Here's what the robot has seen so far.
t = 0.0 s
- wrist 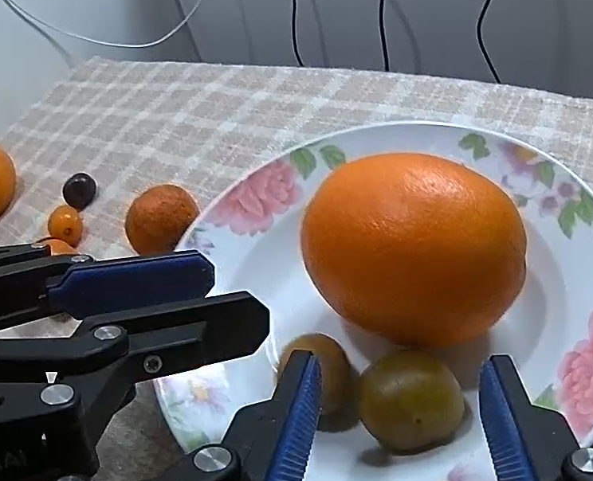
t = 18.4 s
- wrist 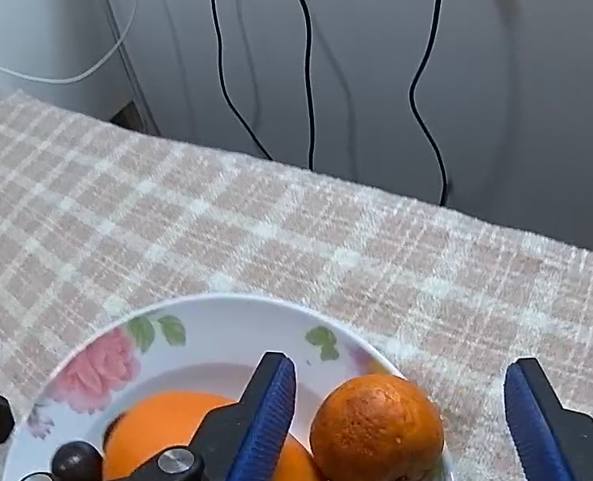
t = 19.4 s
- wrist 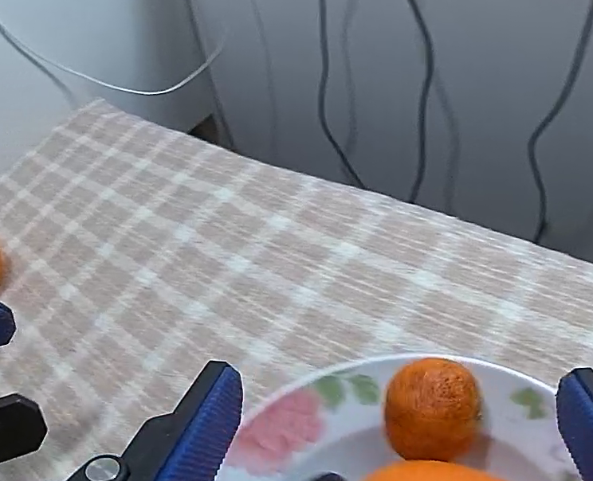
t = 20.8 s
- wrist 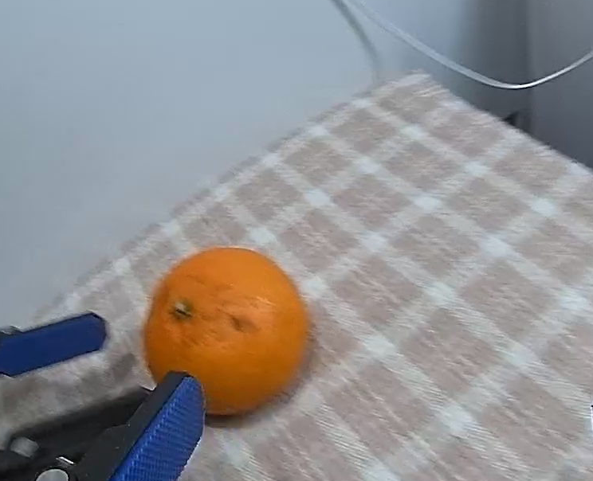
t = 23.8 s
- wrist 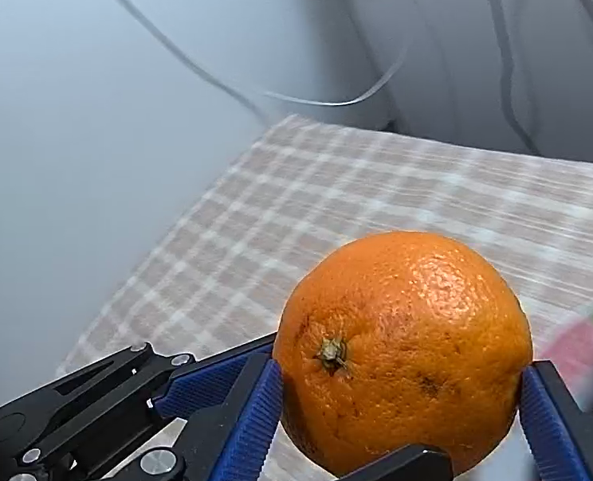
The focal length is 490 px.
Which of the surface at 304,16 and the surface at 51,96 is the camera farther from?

The surface at 304,16

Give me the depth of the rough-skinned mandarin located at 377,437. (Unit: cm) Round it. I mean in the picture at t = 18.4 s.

12 centimetres

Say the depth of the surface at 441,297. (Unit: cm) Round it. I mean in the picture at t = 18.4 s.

22 centimetres

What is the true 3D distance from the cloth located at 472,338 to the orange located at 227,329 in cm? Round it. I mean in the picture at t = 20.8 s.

10 centimetres

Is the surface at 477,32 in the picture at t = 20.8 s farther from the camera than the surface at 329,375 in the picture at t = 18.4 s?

Yes

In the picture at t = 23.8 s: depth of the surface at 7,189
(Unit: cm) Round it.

39 centimetres

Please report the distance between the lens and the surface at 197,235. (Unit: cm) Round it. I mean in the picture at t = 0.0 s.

21 centimetres

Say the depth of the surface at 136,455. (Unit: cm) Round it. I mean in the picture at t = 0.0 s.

18 centimetres

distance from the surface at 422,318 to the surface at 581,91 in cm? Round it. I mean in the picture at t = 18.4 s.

24 centimetres

